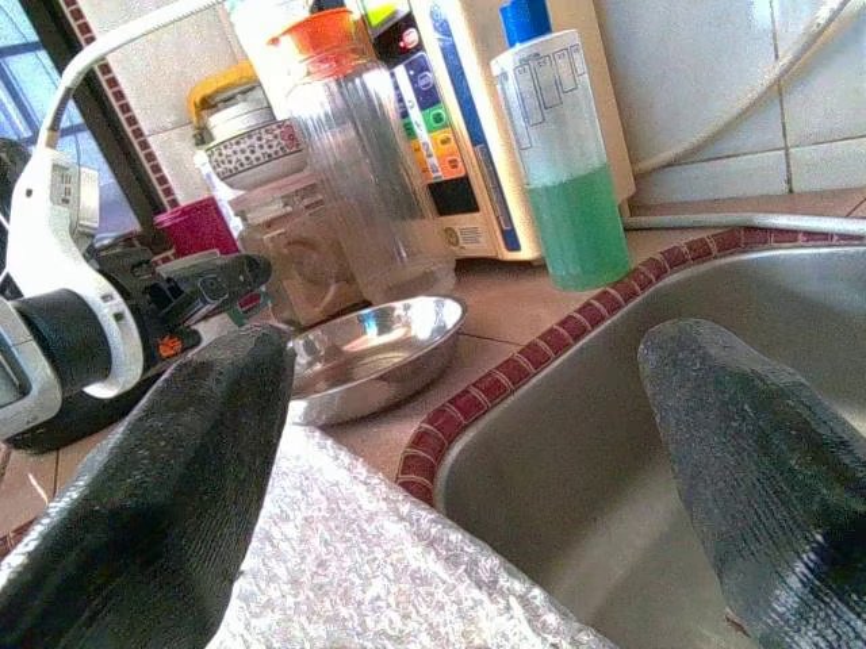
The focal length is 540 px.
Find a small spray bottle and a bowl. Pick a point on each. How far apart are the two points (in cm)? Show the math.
Small spray bottle: pixel (543, 80), depth ≈ 34.1 cm
Bowl: pixel (368, 358), depth ≈ 41.5 cm
Gap in the image plane ≈ 21.7 cm
Depth gap = 41.5 - 34.1 = 7.4 cm
Distance = √(gap in the image plane² + depth gap²) = √(21.7² + 7.4²) = 22.9 cm
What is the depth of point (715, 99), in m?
0.44
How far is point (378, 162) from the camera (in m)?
0.47
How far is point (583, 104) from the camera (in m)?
0.35
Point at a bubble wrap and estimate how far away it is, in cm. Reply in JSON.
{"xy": [353, 564], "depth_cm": 18.9}
